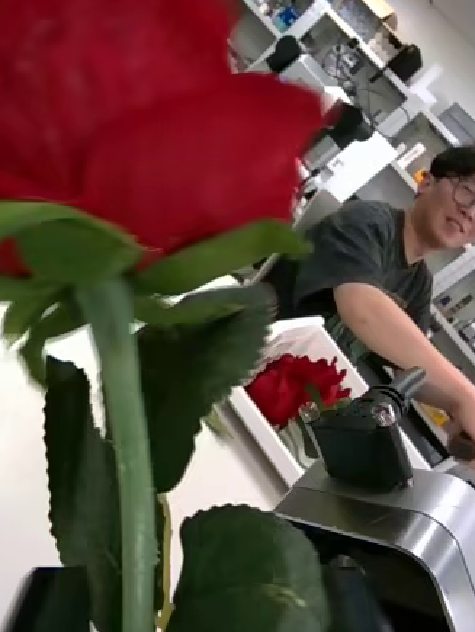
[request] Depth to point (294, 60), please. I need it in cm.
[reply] Around 223.4 centimetres.
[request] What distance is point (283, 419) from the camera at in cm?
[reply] Depth: 74.7 centimetres.
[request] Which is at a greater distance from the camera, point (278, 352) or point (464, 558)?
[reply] Point (278, 352) is further.
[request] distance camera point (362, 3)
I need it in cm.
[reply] Roughly 544.8 centimetres.
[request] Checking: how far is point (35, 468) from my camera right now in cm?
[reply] The depth is 40.7 centimetres.
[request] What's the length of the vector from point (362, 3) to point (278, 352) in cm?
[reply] They're about 567.2 centimetres apart.
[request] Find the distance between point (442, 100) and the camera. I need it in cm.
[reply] About 533.2 centimetres.
